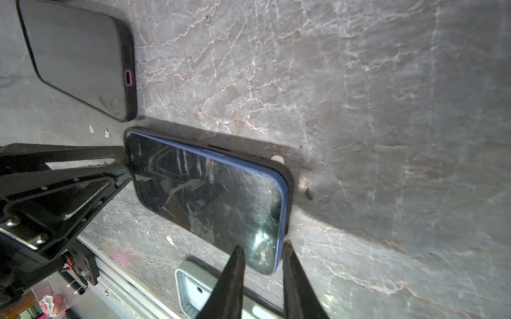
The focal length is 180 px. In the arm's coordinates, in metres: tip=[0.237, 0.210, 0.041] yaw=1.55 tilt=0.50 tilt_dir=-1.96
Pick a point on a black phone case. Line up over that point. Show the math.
Black phone case: pixel (121, 30)
Where the gripper would land: (272, 235)
Offset right in the image ≈ -0.120 m
Offset up in the image ≈ 0.118 m
Image right, in the arm's axes = (cos(yaw), sin(yaw)) = (cos(1.55), sin(1.55)) = (0.021, 1.000)
Image up, in the arm's axes = (-sin(yaw), cos(yaw)) = (-1.000, 0.021)
Move = offset right × image right + offset up × image up = -0.120 × (0.021, 1.000) + 0.118 × (-1.000, 0.021) = (-0.121, -0.118) m
Goal = tip + move = (0.237, 0.210) + (-0.121, -0.118) = (0.116, 0.092) m
Distance to move = √((-0.121)² + (-0.118)²) = 0.169 m
Lined up before the move (within 0.02 m)? 0.169 ≥ 0.02, so no
